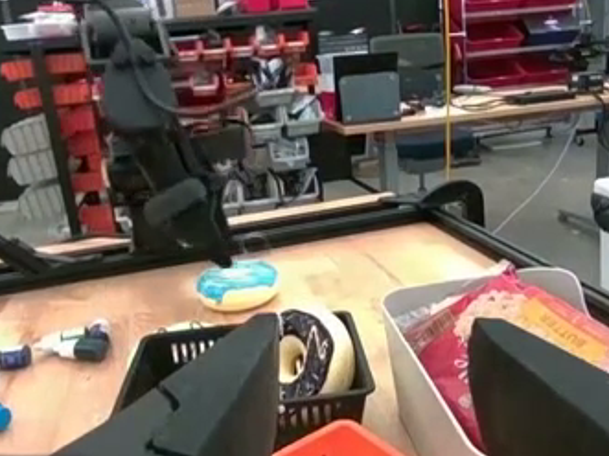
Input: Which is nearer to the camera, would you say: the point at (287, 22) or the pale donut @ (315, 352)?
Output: the pale donut @ (315, 352)
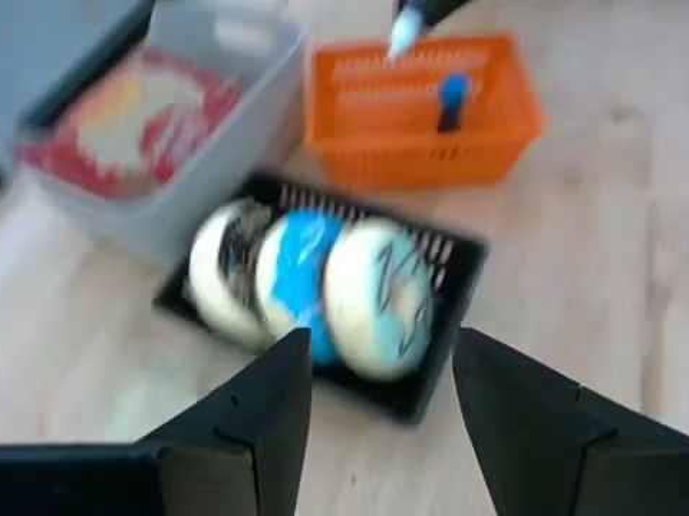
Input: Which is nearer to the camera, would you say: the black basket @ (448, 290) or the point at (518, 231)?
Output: the black basket @ (448, 290)
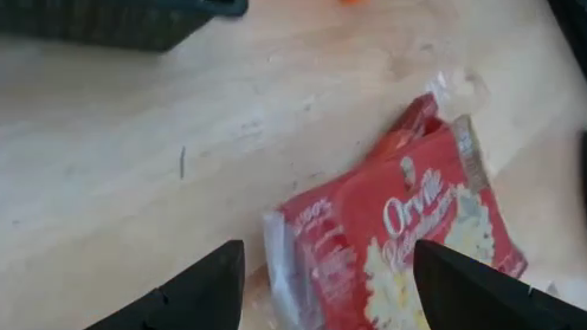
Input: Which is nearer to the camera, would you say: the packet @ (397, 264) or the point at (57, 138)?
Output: the point at (57, 138)
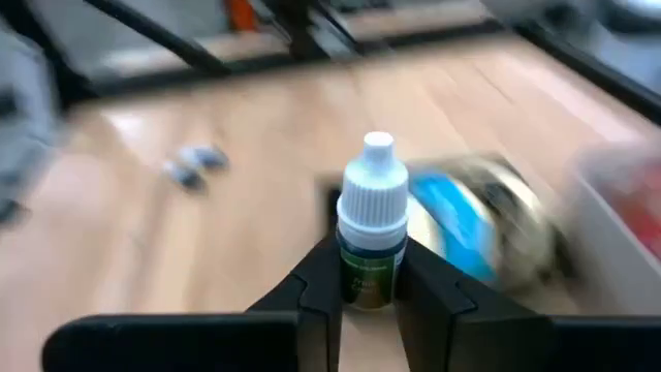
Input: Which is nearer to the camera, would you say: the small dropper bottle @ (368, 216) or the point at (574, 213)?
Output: the small dropper bottle @ (368, 216)
